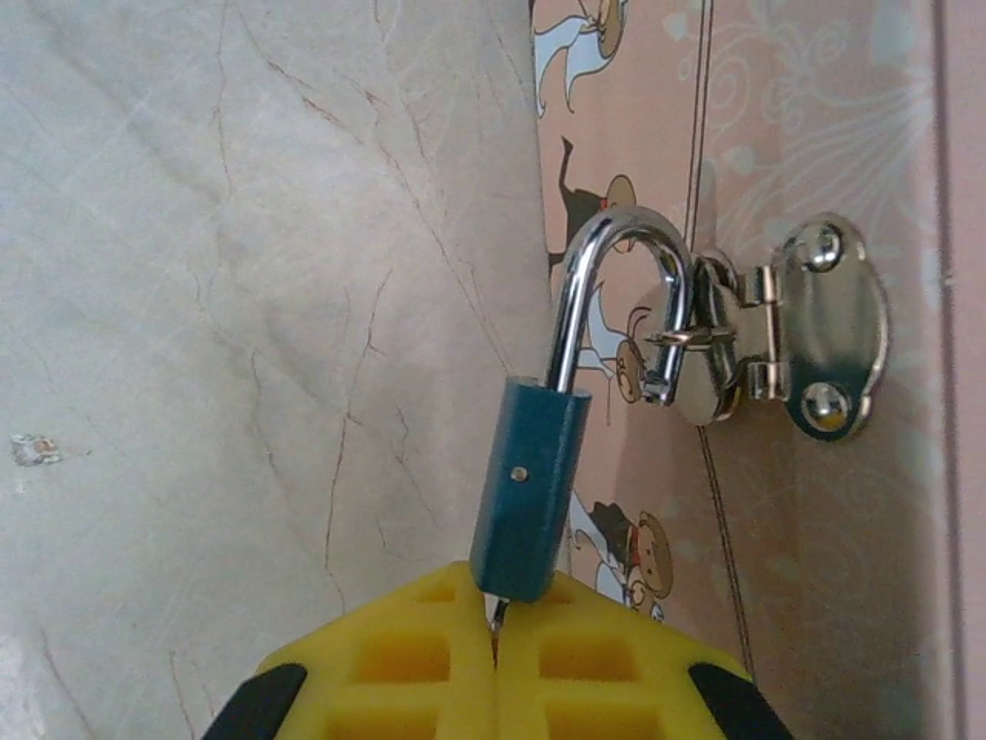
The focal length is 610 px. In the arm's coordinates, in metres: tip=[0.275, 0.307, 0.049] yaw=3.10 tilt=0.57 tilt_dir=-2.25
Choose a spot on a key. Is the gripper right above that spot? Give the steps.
Key: at (496, 612)
Going straight down, the gripper lands at: (432, 536)
Gap right in the image ≈ -0.005 m (measured in the arm's xy plane; from this camera angle, the point appears right of the landing spot)
Gap up in the image ≈ 0.005 m (measured in the arm's xy plane; from this camera angle, the point appears below the landing spot)
Image right, in the arm's axes = (cos(yaw), sin(yaw)) = (cos(3.10), sin(3.10)) = (-0.999, 0.042)
Image up, in the arm's axes = (-sin(yaw), cos(yaw)) = (-0.042, -0.999)
Move = gap right × image right + gap up × image up = -0.005 × (-0.999, 0.042) + 0.005 × (-0.042, -0.999) = (0.005, -0.005) m
New position = tip + move = (0.275, 0.307) + (0.005, -0.005) = (0.280, 0.302) m
Length of the move = √(0.005² + (-0.005)²) = 0.007 m
Lined up (within 0.02 m)? 0.007 < 0.02, so yes
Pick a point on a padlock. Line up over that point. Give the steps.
Padlock: at (529, 494)
Going straight down, the gripper lands at: (432, 536)
Gap right in the image ≈ -0.004 m
Gap up in the image ≈ 0.022 m
Image right, in the arm's axes = (cos(yaw), sin(yaw)) = (cos(3.10), sin(3.10)) = (-0.999, 0.042)
Image up, in the arm's axes = (-sin(yaw), cos(yaw)) = (-0.042, -0.999)
Move = gap right × image right + gap up × image up = -0.004 × (-0.999, 0.042) + 0.022 × (-0.042, -0.999) = (0.003, -0.022) m
New position = tip + move = (0.275, 0.307) + (0.003, -0.022) = (0.278, 0.285) m
Length of the move = √(0.003² + (-0.022)²) = 0.022 m
Lined up before the move (within 0.02 m)? 0.022 ≥ 0.02, so no
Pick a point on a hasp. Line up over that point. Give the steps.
Hasp: at (823, 347)
Going straight down, the gripper lands at: (432, 536)
Gap right in the image ≈ 0.019 m
Gap up in the image ≈ 0.038 m
Image right, in the arm's axes = (cos(yaw), sin(yaw)) = (cos(3.10), sin(3.10)) = (-0.999, 0.042)
Image up, in the arm's axes = (-sin(yaw), cos(yaw)) = (-0.042, -0.999)
Move = gap right × image right + gap up × image up = 0.019 × (-0.999, 0.042) + 0.038 × (-0.042, -0.999) = (-0.021, -0.037) m
New position = tip + move = (0.275, 0.307) + (-0.021, -0.037) = (0.254, 0.270) m
Length of the move = √((-0.021)² + (-0.037)²) = 0.043 m
Lined up before the move (within 0.02 m)? 0.043 ≥ 0.02, so no
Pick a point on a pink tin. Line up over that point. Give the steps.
Pink tin: at (863, 540)
Going straight down, the gripper lands at: (432, 536)
Gap right in the image ≈ 0.021 m
Gap up in the image ≈ 0.019 m
Image right, in the arm's axes = (cos(yaw), sin(yaw)) = (cos(3.10), sin(3.10)) = (-0.999, 0.042)
Image up, in the arm's axes = (-sin(yaw), cos(yaw)) = (-0.042, -0.999)
Move = gap right × image right + gap up × image up = 0.021 × (-0.999, 0.042) + 0.019 × (-0.042, -0.999) = (-0.022, -0.018) m
New position = tip + move = (0.275, 0.307) + (-0.022, -0.018) = (0.253, 0.289) m
Length of the move = √((-0.022)² + (-0.018)²) = 0.028 m
Lined up before the move (within 0.02 m)? 0.028 ≥ 0.02, so no
